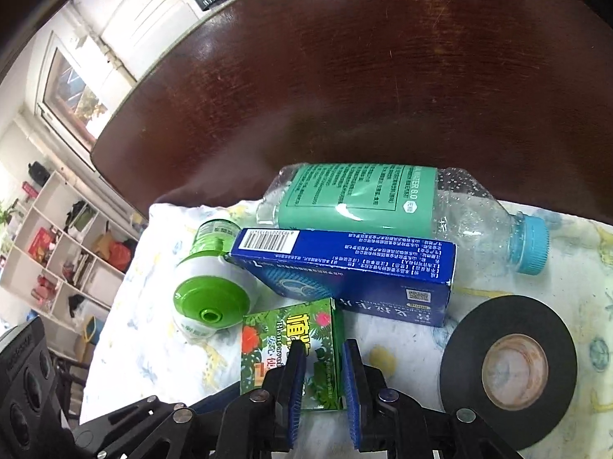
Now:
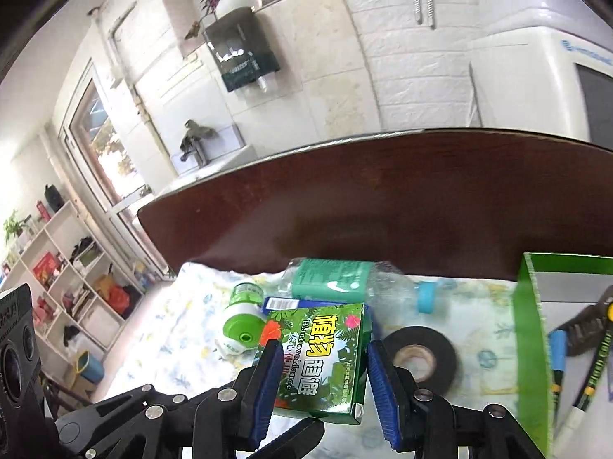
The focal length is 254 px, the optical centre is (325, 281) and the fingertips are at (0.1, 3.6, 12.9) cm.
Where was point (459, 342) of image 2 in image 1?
[568, 323]
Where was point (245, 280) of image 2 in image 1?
[216, 215]
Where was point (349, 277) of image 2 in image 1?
[395, 191]
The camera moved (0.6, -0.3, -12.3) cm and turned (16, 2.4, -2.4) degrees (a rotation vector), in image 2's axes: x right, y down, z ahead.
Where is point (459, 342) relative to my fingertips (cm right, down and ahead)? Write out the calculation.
In image 1: (568, 323)
Lens distortion: too large to triangulate
Depth: about 20.9 cm
Right of the camera: about 12.5 cm
Down from the camera: about 5.7 cm
From the fingertips = (right, down, depth) - fingertips = (12.5, 5.7, 20.9) - (0.1, 3.6, 12.9) = (12.4, 2.1, 8.0) cm
Is that point where the fingertips would close? no
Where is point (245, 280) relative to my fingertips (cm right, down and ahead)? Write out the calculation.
In image 1: (216, 215)
Lens distortion: too large to triangulate
Depth: about 33.4 cm
Right of the camera: about -10.9 cm
Down from the camera: about -0.1 cm
From the fingertips = (right, down, depth) - fingertips = (-10.9, -0.1, 33.4) - (0.1, 3.6, 12.9) = (-11.0, -3.7, 20.5) cm
Is that point where the fingertips would close? no
